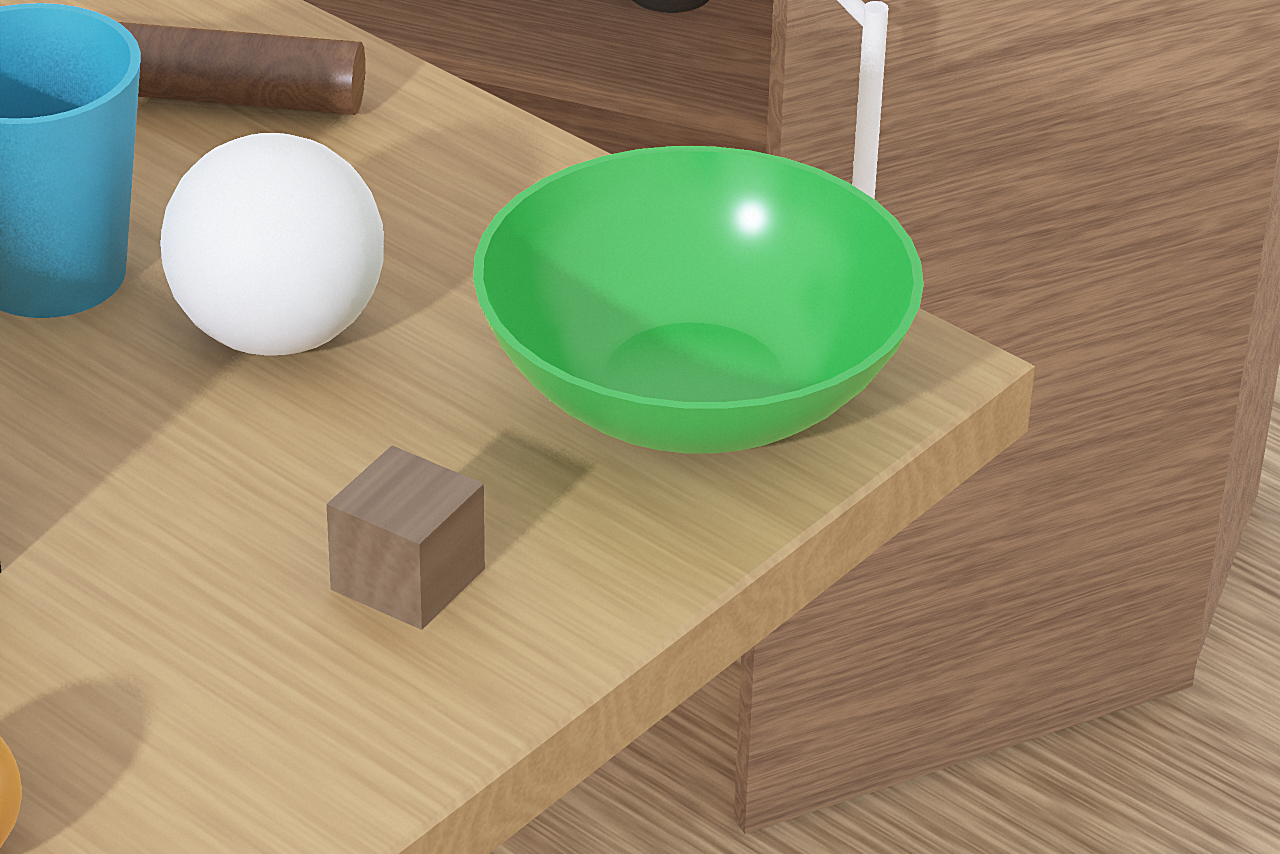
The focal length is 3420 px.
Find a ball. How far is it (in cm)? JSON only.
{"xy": [272, 244], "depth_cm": 101.4}
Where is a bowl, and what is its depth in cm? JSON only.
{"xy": [697, 294], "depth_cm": 107.8}
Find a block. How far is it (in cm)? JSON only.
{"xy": [406, 536], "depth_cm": 94.4}
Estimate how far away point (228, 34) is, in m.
1.160
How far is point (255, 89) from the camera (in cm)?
115.5
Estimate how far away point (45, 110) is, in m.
1.086
